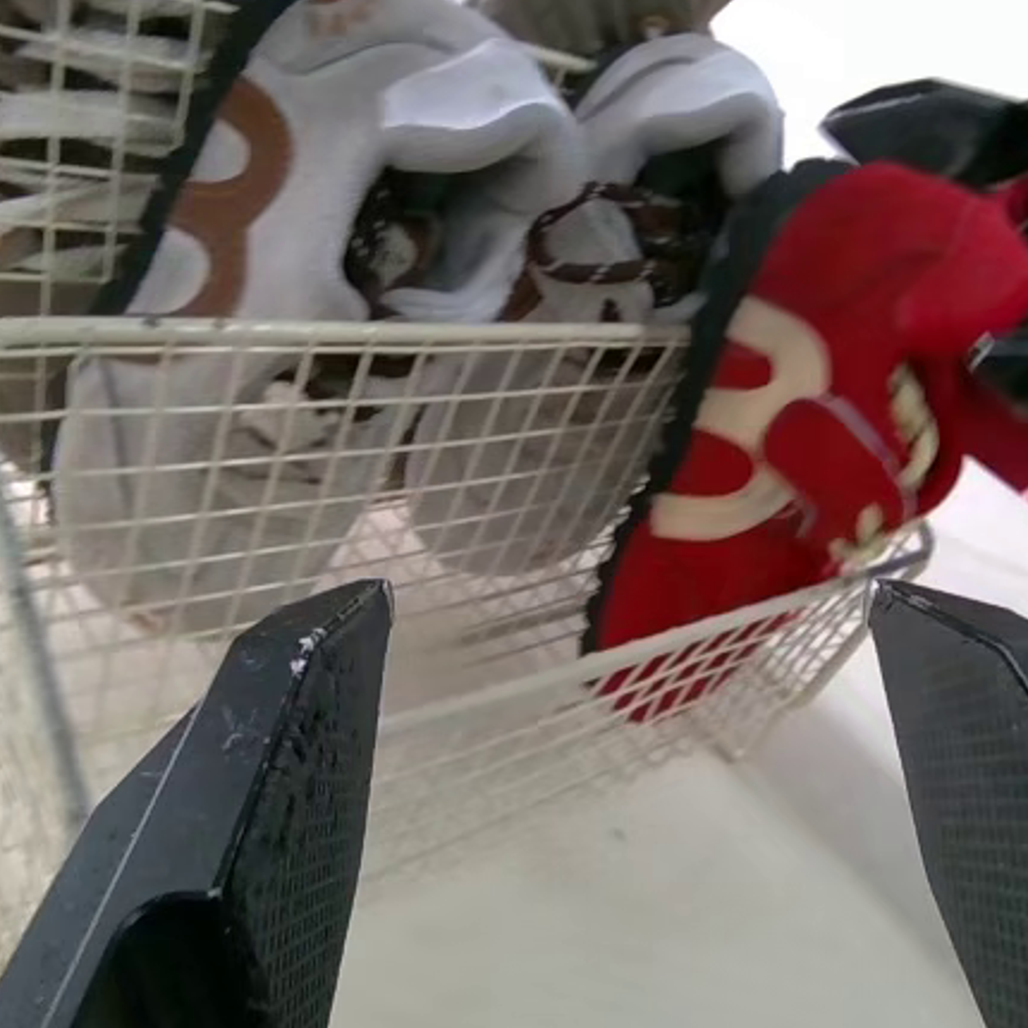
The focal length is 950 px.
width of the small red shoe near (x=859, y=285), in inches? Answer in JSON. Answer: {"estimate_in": 2.7}
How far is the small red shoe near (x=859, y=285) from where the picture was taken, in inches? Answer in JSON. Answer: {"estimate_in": 8.2}
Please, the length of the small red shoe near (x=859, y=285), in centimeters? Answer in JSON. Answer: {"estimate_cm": 11.0}
